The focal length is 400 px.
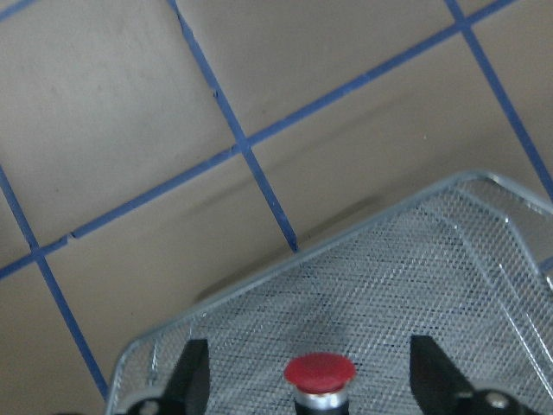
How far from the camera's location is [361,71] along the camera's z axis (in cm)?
39.9

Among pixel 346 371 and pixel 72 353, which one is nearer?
pixel 346 371

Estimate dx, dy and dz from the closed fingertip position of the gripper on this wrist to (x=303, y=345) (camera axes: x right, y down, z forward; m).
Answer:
(0.012, 0.073, 0.220)

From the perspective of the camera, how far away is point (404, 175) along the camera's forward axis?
396 mm

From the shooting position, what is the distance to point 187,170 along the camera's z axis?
0.411 meters

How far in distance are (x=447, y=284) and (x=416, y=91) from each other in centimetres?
18.8

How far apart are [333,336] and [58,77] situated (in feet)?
1.268

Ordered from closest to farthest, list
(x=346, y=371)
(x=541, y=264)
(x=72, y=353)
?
1. (x=346, y=371)
2. (x=541, y=264)
3. (x=72, y=353)

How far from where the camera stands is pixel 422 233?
382mm

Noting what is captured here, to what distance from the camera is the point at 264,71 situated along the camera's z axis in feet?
1.332

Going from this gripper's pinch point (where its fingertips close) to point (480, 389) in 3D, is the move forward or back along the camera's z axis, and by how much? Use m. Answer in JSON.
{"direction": "back", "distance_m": 0.049}

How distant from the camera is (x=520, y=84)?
1.274ft

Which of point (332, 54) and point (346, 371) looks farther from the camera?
point (332, 54)

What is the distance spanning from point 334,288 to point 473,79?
24.4 centimetres

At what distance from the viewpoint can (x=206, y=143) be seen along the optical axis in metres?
0.410

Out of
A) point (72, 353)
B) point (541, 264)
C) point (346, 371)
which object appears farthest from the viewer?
point (72, 353)

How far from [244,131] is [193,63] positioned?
3.49 inches

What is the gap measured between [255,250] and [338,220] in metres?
0.089

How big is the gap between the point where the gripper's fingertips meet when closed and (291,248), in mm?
244

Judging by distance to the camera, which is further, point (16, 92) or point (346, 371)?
point (16, 92)

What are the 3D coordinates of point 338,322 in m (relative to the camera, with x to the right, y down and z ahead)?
(0.057, 0.108, 0.381)

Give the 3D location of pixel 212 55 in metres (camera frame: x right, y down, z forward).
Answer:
(-0.067, -0.155, 0.410)

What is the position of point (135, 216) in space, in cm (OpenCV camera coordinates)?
(-14.8, 0.9, 41.5)

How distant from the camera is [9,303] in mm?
423

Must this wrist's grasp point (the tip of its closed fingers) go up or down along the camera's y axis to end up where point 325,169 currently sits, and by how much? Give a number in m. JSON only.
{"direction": "up", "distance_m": 0.095}

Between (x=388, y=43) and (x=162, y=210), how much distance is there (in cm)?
28.1

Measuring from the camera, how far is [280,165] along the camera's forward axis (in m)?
0.404
